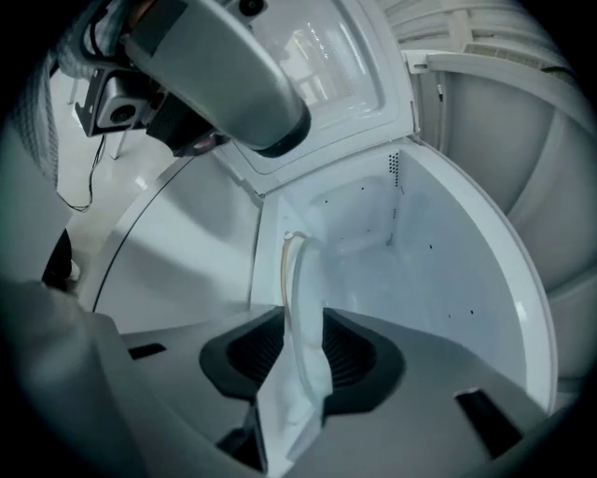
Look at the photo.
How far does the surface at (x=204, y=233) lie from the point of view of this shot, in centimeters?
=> approximately 12.5 cm
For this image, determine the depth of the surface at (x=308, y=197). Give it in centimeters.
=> approximately 21.9 cm
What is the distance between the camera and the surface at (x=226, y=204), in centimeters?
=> approximately 16.0 cm
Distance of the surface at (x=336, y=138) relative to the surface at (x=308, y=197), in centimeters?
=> approximately 9.5 cm
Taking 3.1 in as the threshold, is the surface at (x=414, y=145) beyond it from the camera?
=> yep
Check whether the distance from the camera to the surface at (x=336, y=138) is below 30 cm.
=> yep
